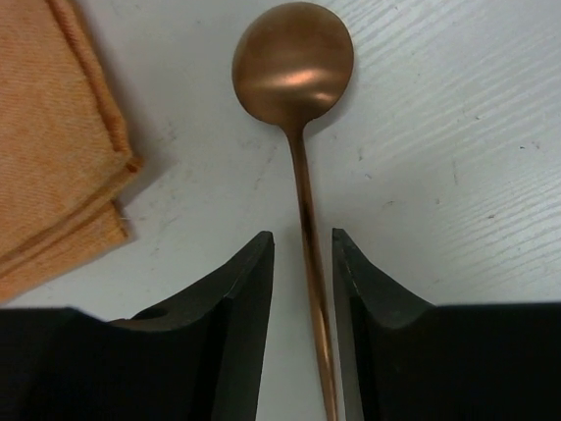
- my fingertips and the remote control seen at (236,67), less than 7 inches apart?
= No remote control in view.
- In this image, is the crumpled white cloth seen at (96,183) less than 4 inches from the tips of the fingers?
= Not in view.
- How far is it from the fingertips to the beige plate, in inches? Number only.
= Not in this picture.
- Fingertips to the orange cloth: how far, in inches? Number only.
= 4.7
